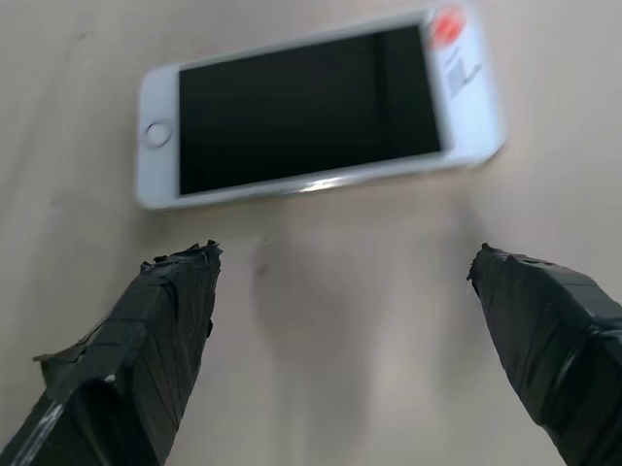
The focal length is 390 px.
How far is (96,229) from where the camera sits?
0.13 metres

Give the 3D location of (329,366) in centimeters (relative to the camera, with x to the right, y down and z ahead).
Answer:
(0.7, 3.9, 11.0)

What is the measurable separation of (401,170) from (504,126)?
0.03m

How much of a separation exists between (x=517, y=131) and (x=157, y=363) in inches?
4.50

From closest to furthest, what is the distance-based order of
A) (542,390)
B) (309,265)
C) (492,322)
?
1. (542,390)
2. (492,322)
3. (309,265)

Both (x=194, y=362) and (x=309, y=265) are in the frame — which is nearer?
(x=194, y=362)

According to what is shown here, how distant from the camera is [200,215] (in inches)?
4.95

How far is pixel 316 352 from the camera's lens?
0.365 ft

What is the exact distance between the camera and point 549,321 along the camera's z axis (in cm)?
6.8

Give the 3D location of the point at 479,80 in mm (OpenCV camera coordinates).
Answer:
(52, -46, 114)

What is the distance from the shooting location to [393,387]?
10.6cm

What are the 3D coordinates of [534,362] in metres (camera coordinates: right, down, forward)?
(0.043, 0.025, 0.072)

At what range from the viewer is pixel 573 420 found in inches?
2.46

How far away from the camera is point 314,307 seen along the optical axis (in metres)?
0.11

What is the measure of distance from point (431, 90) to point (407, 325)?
0.07 meters

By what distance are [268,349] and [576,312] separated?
77 millimetres

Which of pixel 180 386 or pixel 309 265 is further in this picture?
pixel 309 265

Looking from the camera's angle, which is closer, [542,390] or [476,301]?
[542,390]

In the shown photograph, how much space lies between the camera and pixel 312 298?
0.12 m

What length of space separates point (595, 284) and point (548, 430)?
0.093ft

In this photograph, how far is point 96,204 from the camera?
133 mm

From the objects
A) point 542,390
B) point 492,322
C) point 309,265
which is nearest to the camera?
point 542,390
